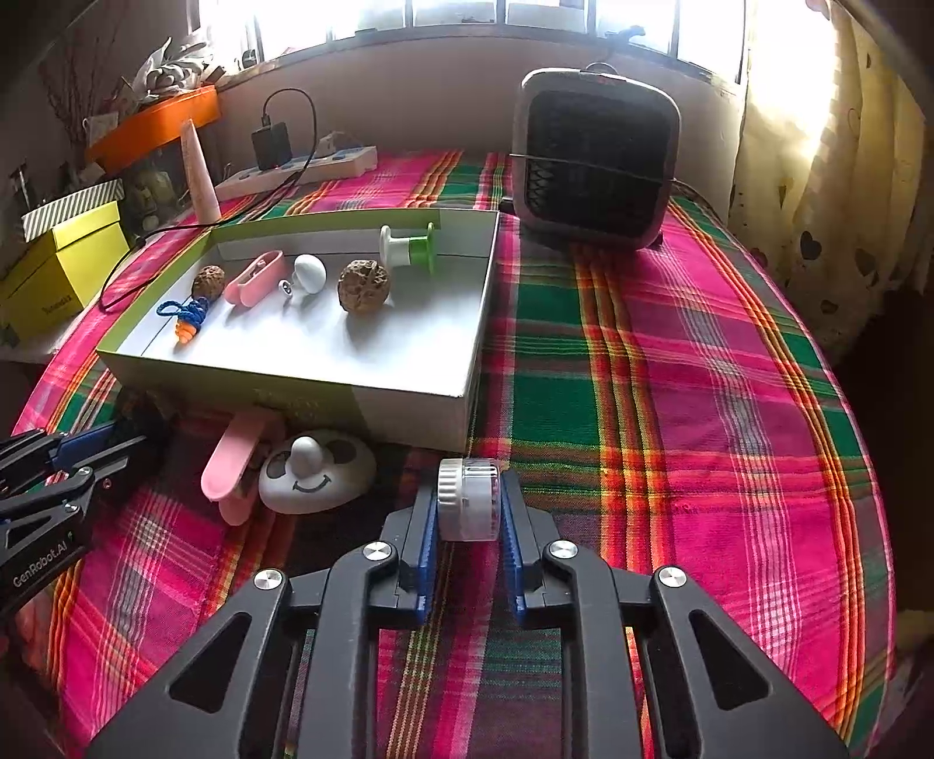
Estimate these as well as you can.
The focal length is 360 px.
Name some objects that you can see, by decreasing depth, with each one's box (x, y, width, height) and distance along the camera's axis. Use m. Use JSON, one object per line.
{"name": "white power strip", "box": [215, 146, 163, 55], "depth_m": 0.357}
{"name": "pink clip", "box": [224, 250, 63, 58], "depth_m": 0.201}
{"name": "brown walnut", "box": [191, 265, 34, 38], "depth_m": 0.194}
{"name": "green and white spool", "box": [379, 222, 57, 51], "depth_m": 0.193}
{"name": "white mushroom-shaped object", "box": [294, 254, 32, 40], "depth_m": 0.190}
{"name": "black portable heater", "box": [513, 63, 168, 186], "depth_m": 0.184}
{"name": "brown walnut", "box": [337, 260, 53, 54], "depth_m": 0.174}
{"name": "white cardboard box", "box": [98, 208, 400, 243], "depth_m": 0.164}
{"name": "white smiling face clip", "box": [259, 430, 117, 84], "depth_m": 0.109}
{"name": "pink clip", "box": [201, 407, 84, 119], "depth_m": 0.103}

